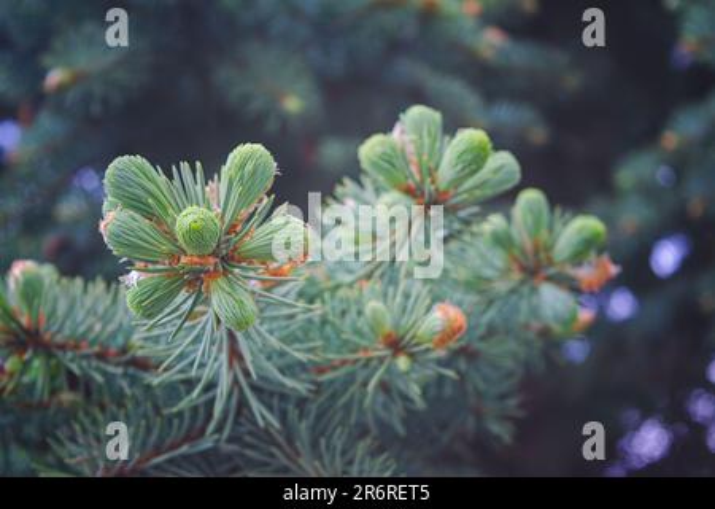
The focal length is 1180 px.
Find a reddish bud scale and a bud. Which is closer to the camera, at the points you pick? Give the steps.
Reddish bud scale: pixel (450, 325), depth ≈ 35.9 cm
Bud: pixel (135, 237), depth ≈ 31.3 cm
Comparison: 31.3 < 35.9
Answer: bud
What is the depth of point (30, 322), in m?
0.38
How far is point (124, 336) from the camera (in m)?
0.39
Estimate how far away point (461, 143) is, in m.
0.37
